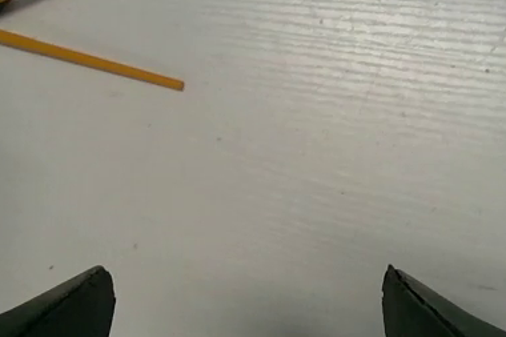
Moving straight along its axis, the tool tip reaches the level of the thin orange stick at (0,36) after 16.5 centimeters.
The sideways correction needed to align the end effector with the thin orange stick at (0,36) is 13.6 centimeters left.
